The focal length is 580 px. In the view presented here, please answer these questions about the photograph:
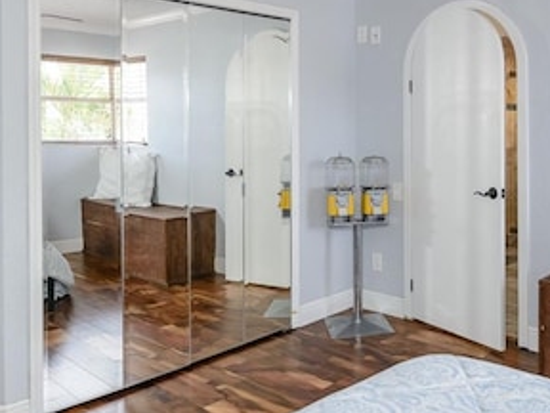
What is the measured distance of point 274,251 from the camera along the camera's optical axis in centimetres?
382

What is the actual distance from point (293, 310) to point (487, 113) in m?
1.78

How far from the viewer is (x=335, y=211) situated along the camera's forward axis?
377cm

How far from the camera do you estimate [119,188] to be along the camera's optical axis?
3.10 meters

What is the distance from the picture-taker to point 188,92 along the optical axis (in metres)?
3.26

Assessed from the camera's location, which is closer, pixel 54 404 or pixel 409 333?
pixel 54 404

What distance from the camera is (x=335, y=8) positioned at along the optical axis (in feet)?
12.9

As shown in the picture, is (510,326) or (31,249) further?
(510,326)

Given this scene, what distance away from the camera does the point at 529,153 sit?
3.17m

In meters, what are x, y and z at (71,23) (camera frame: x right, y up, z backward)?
(-0.94, 0.88, -2.90)

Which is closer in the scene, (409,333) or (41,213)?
(41,213)

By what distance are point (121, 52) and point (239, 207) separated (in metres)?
1.11

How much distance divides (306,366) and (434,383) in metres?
1.89

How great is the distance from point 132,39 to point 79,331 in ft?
4.77

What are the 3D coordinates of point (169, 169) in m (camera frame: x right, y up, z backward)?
(-0.54, 0.21, -3.27)

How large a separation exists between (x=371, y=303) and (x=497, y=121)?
164cm

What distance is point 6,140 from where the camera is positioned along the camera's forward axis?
2.76 metres

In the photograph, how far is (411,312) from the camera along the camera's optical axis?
3.92m

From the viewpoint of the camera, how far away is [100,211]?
3.07 meters

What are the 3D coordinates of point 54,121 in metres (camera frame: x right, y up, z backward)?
(-0.99, 0.41, -2.87)

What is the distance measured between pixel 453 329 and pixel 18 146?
2.60 m
